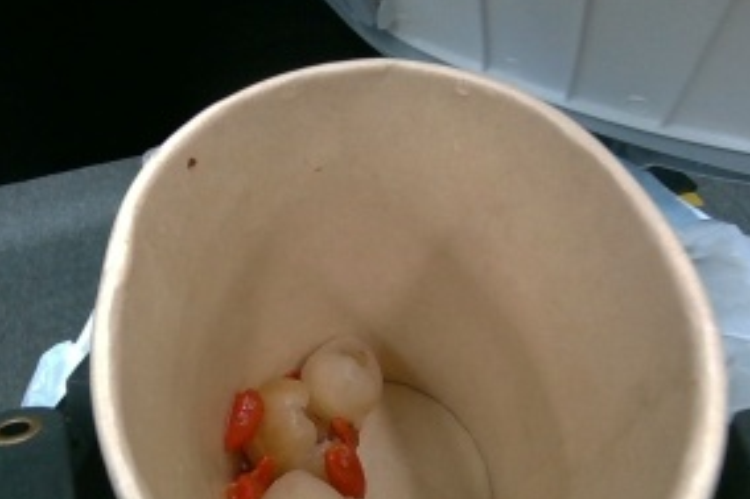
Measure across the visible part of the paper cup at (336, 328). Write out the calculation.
Physical size ≈ 7.4 cm
Edges: (96, 328), (714, 328)
Size in pixels = 714 - 96 = 618 px
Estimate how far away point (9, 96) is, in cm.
118.2
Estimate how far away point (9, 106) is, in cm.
119.9
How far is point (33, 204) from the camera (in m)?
1.48
